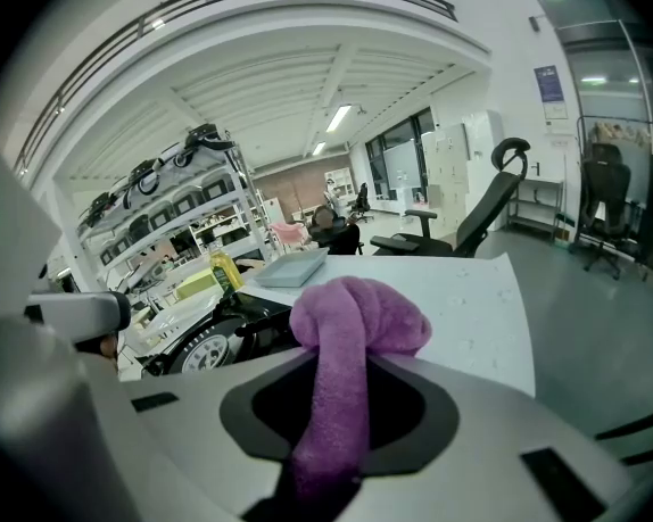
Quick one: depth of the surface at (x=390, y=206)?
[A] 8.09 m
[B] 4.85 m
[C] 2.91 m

B

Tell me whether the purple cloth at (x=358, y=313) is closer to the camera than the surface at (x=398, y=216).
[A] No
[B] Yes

B

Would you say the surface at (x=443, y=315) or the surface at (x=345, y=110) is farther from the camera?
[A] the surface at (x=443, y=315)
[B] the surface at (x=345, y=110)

B

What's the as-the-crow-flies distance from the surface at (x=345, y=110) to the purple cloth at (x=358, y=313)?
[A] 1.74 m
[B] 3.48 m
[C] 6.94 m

B

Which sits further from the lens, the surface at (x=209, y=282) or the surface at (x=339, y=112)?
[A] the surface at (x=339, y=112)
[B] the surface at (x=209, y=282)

A

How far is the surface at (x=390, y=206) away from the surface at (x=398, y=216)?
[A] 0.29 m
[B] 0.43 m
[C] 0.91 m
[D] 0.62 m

D

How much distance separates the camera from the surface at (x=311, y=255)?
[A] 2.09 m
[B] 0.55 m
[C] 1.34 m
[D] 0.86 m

B

